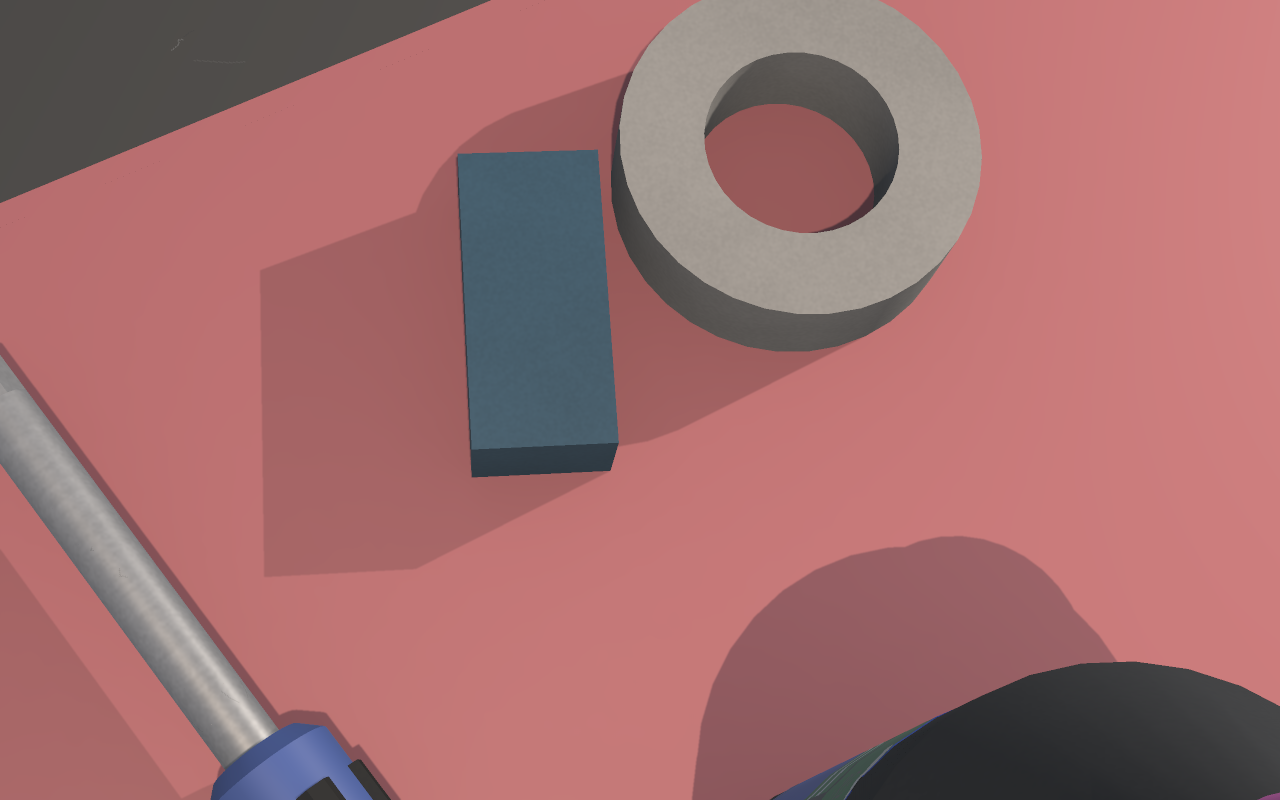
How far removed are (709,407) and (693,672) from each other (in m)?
0.044

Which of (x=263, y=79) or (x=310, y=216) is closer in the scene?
(x=310, y=216)

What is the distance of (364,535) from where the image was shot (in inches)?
11.28

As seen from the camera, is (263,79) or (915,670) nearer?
(915,670)

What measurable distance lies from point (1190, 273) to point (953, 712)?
0.165 meters

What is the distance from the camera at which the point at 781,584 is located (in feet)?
0.952

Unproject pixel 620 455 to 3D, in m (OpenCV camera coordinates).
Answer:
(-0.003, 0.009, 0.294)

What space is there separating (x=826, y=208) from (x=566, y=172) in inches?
1.92

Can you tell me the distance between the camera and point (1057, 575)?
11.61 inches

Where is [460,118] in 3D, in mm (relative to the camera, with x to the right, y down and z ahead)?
(-31, -48, 309)

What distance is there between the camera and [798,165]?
0.312 metres

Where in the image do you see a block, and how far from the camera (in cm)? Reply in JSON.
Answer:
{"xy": [536, 313], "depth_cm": 28.2}

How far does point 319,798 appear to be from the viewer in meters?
0.253

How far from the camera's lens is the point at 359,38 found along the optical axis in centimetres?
63.6

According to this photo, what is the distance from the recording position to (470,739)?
27.9cm

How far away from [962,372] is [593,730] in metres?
0.086

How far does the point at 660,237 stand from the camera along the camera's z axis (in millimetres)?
285

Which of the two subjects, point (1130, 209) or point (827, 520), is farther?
point (1130, 209)
